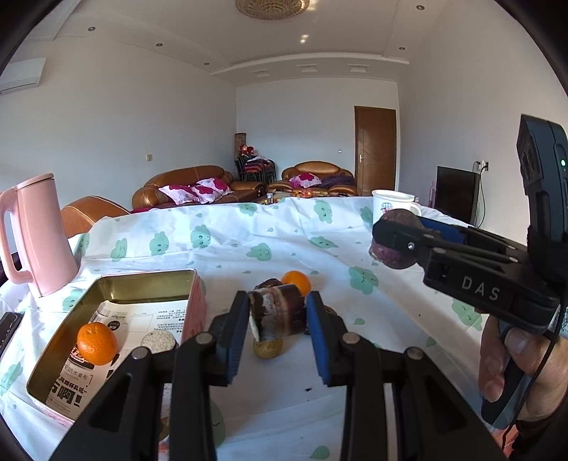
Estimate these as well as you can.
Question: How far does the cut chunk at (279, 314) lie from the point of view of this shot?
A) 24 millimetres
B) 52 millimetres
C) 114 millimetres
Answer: C

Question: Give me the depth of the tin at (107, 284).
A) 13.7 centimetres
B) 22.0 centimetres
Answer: B

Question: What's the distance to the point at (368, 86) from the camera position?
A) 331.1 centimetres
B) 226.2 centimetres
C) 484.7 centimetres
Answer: A

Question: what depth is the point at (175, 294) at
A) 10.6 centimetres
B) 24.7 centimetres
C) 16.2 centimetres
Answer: B

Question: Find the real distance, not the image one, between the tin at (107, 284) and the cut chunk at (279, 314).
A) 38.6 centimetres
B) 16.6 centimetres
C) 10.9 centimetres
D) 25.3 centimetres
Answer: D

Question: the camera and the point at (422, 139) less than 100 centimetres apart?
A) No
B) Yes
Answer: A

